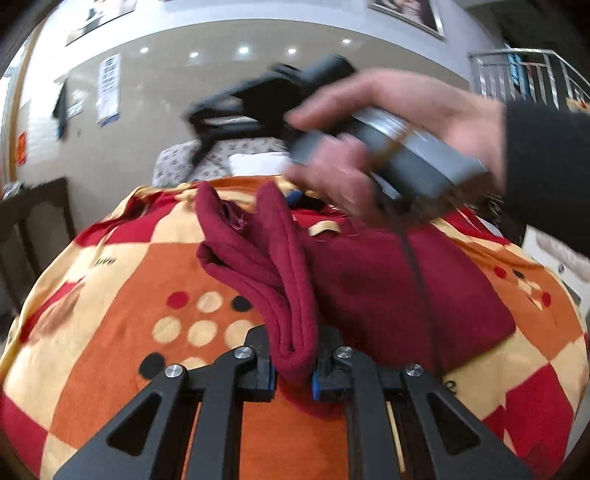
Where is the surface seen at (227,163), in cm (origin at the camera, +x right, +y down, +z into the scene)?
(-30.3, -38.7, 94.9)

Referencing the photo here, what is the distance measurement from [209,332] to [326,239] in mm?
212

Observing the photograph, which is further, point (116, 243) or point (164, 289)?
point (116, 243)

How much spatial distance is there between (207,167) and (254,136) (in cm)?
89.5

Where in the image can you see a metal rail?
(516,74)

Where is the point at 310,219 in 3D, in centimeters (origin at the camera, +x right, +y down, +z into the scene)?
(2.8, -5.1, 39.2)

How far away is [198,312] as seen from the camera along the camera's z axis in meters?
0.237

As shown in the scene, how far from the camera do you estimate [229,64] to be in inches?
46.87

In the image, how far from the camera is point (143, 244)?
0.329 meters

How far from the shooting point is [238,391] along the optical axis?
0.063 meters

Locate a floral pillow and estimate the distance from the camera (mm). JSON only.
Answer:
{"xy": [174, 165], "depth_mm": 899}

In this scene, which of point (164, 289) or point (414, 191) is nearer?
point (414, 191)

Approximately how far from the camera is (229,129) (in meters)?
0.158

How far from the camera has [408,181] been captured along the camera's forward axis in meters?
0.092

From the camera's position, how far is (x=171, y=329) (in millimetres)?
208

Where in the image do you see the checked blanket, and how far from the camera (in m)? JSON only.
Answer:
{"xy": [111, 295], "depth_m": 0.222}

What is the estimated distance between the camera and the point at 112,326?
0.608ft

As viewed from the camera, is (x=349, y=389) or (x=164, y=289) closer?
(x=349, y=389)

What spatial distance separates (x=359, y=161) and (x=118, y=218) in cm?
58.0

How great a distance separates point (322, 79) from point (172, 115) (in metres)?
1.725

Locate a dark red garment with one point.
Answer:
[369,281]
